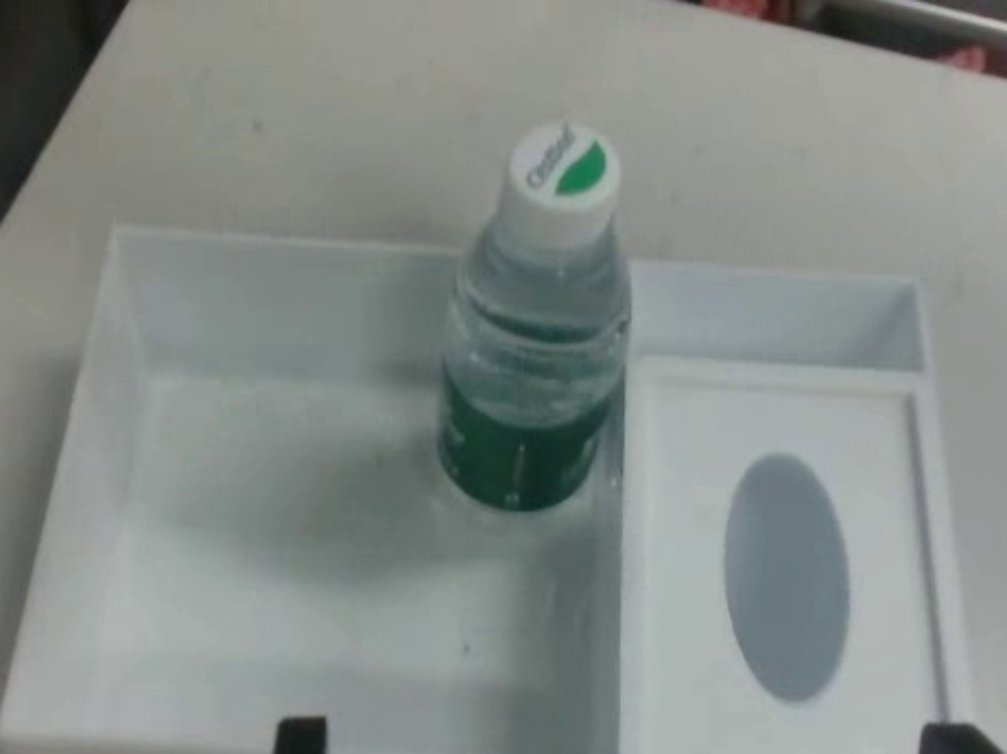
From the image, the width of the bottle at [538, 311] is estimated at 5.7 centimetres.
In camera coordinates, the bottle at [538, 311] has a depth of 41.2 centimetres.
